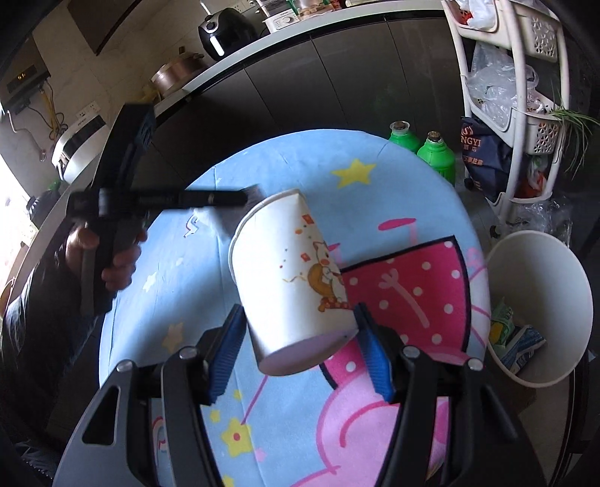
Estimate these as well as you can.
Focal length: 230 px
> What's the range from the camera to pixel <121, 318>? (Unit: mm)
About 281 mm.
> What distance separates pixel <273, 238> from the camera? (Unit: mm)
113 mm.
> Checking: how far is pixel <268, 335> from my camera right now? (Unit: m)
Around 0.090 m.
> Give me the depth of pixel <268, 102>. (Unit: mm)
Roughly 859 mm.
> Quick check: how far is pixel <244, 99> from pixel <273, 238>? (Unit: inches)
The distance is about 40.2 in.
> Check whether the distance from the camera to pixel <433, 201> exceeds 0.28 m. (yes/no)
No
